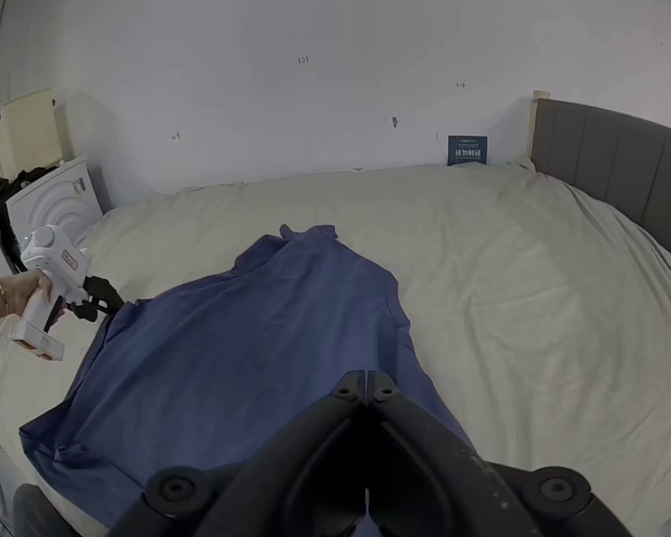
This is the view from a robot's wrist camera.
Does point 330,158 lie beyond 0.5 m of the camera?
yes
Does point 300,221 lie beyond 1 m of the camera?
no
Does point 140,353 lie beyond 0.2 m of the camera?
yes
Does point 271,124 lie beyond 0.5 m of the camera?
yes
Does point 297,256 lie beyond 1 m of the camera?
no
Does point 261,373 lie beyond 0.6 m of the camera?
no
